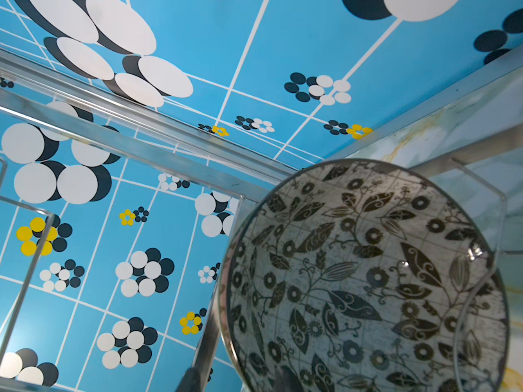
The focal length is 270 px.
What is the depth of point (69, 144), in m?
0.576
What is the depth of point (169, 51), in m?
0.370
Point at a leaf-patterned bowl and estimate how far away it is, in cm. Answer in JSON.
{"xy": [357, 257], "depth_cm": 14.9}
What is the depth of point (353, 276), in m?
0.150
